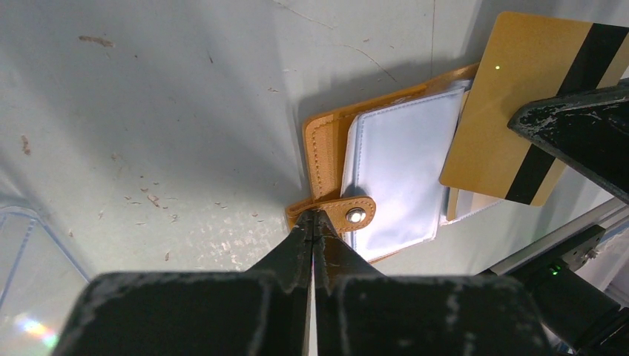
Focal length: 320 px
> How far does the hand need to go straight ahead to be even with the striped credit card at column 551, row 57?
0.045 metres.
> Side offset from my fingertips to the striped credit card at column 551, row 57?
Right 0.102 metres.
